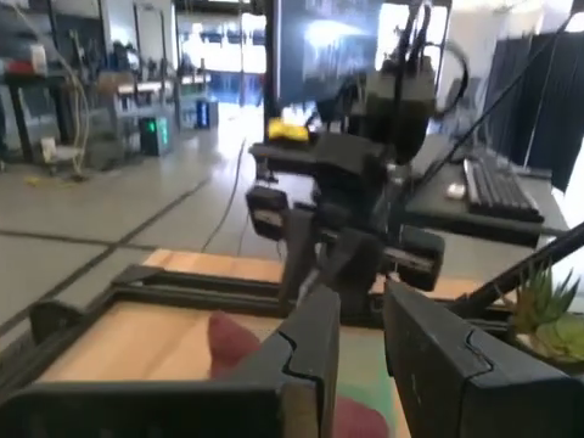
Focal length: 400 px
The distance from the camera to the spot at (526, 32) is 432.7cm.
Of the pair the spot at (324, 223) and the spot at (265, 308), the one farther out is the spot at (265, 308).
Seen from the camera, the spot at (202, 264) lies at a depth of 72.5cm.
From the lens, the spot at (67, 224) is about 297.1cm away.
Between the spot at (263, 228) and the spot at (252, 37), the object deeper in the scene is the spot at (252, 37).
